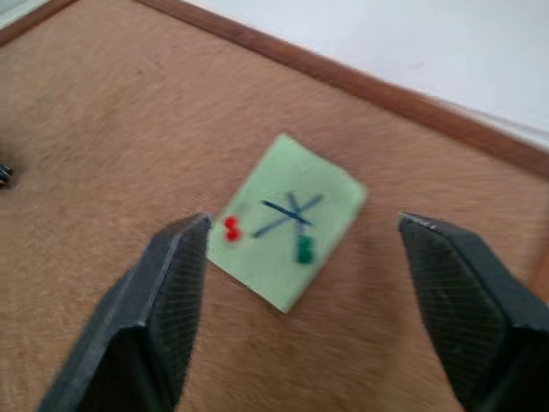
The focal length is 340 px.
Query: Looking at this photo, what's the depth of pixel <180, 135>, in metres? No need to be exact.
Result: About 0.19 metres from the camera.
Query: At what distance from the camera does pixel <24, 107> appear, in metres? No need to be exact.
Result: Somewhere near 0.22 metres.
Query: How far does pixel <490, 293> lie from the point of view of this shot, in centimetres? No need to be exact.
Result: The depth is 6 centimetres.
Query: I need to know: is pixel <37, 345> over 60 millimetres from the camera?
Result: Yes
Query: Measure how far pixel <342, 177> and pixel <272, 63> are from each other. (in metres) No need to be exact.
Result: Straight line: 0.10 metres.
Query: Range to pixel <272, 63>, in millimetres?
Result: Depth: 214 millimetres.
